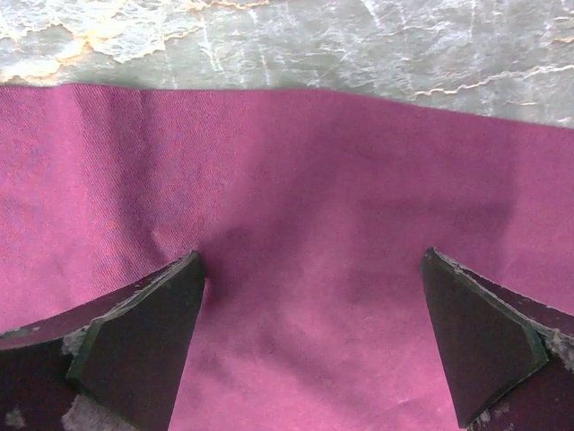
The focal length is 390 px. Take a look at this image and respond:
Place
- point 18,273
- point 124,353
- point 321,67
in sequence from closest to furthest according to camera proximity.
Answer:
point 124,353 → point 321,67 → point 18,273

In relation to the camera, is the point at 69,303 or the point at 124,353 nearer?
the point at 124,353

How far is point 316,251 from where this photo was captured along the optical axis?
0.154 m

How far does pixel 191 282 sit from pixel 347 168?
0.230ft

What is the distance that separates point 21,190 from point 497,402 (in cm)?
17.7

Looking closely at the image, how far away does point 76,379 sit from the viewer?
73 millimetres

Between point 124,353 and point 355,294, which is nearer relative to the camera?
point 124,353

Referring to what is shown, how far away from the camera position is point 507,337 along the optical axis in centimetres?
8.1

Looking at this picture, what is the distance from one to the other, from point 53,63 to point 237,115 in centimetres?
6.9

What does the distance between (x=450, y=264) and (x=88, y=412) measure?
0.105m

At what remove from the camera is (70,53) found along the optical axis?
0.147m

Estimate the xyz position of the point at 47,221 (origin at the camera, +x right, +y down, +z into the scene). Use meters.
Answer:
(-0.095, 0.002, 0.161)

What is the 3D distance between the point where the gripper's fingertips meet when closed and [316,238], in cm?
0.9

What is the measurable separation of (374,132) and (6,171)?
0.467 ft

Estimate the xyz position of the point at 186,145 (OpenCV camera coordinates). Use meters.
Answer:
(-0.037, -0.026, 0.150)

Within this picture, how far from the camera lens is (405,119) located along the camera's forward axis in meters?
0.141

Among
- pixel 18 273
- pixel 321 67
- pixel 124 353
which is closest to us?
pixel 124 353

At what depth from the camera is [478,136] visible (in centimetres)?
14.0

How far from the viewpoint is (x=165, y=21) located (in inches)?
5.58

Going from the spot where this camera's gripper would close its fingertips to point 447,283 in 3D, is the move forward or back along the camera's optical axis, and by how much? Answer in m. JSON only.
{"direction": "back", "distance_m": 0.030}

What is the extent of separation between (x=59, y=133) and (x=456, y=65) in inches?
5.91

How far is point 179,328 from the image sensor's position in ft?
0.414

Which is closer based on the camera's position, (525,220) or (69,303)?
(525,220)

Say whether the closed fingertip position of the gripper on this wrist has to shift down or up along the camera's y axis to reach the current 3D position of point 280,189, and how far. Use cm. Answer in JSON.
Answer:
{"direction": "up", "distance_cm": 2.7}

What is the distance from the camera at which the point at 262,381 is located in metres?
0.167

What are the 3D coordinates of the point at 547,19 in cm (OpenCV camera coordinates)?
(9.3, -7.0, 13.0)

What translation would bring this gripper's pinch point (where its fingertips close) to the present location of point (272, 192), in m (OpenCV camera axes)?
(-0.015, -0.026, 0.002)
